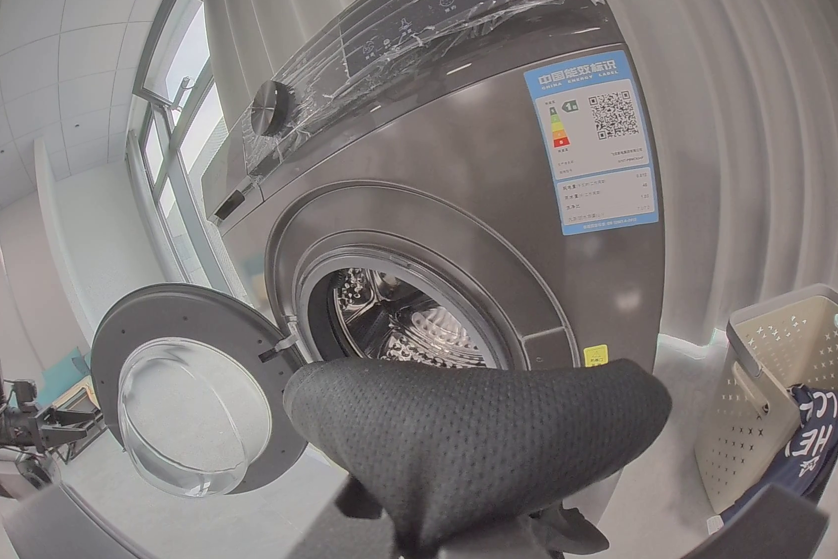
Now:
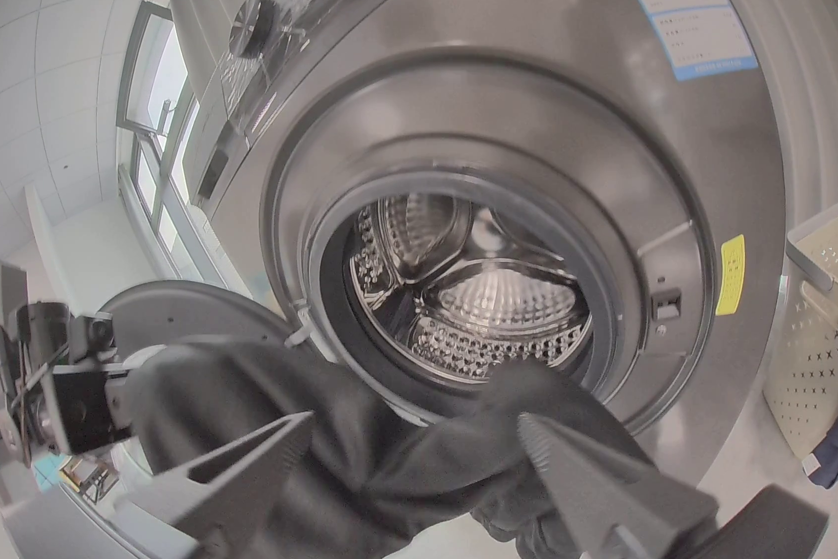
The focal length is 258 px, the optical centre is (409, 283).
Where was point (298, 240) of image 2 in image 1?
[294, 274]
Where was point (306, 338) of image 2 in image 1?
[292, 345]
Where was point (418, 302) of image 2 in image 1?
[392, 318]
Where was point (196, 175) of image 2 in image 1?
[215, 199]
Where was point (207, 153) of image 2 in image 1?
[227, 187]
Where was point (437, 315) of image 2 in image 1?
[407, 332]
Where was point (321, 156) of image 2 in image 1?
[316, 224]
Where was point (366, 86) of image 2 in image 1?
[350, 190]
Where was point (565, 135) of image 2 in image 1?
[478, 259]
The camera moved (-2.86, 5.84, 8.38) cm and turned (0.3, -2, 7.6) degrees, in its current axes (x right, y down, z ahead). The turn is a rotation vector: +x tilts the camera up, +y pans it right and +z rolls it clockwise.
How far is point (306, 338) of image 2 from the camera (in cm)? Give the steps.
Same point in image 1: (292, 345)
Lens distortion: too large to triangulate
Depth by eye ≈ 35.6 cm
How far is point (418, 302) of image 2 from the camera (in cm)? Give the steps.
Same point in image 1: (392, 318)
Lens distortion: small
With the camera's turn undone = (392, 318) rotated by (-0.3, 2, -7.6) degrees = (406, 321)
Shift in y = 321 - 302 = 19 px
Pixels from centre = 321 - 283 = 38 px
Depth = (focal length × move down - pixels from centre × move ahead) / shift = (258 × 5.84 - 38 × 8.38) / 19 = (1506.72 - 318.44) / 19 = 1188.28 / 19 = 62.5 cm
